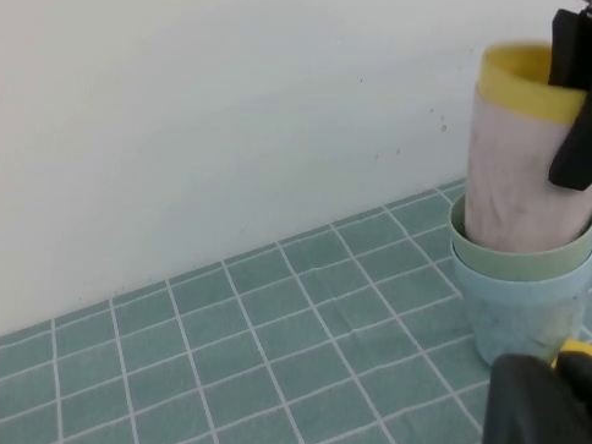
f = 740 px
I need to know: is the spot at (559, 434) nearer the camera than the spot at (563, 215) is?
yes
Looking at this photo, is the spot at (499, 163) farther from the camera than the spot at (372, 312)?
no
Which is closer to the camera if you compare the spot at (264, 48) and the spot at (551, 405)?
Going with the spot at (551, 405).
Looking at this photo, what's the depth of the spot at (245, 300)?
Maybe 0.580 metres.
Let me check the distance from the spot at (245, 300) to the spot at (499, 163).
roughly 0.271 metres
